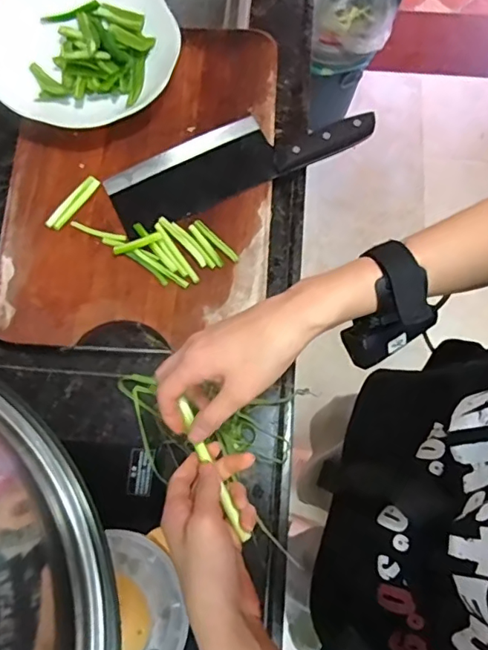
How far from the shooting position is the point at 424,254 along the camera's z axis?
36.4 cm

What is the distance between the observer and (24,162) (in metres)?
0.553

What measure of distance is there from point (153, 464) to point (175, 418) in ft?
0.356

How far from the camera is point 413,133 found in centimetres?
155.0

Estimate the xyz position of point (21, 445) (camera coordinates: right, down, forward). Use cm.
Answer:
(-14.8, 8.1, 33.7)

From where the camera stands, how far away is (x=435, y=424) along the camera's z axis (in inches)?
15.58

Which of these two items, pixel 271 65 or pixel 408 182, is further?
pixel 408 182

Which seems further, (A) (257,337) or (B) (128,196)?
(B) (128,196)

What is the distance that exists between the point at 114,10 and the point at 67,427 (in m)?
0.475

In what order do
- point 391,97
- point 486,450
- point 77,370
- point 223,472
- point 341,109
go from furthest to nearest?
point 391,97
point 341,109
point 77,370
point 223,472
point 486,450

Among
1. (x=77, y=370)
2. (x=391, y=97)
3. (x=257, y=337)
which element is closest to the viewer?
(x=257, y=337)

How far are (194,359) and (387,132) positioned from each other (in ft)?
4.517

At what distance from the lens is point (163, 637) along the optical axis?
0.371 meters

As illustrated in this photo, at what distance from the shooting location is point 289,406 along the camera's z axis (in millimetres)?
513

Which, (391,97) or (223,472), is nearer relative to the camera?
(223,472)

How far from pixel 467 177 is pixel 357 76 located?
0.437 m

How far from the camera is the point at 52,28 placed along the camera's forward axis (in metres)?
0.607

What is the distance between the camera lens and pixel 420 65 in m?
1.861

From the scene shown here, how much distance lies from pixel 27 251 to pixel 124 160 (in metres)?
0.146

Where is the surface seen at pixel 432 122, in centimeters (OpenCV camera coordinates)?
(55.8, -59.9, 156.6)

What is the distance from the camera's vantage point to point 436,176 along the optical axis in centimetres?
152.1

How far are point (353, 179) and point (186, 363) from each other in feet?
3.961

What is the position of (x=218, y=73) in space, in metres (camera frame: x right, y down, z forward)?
(-0.030, -0.286, 0.602)
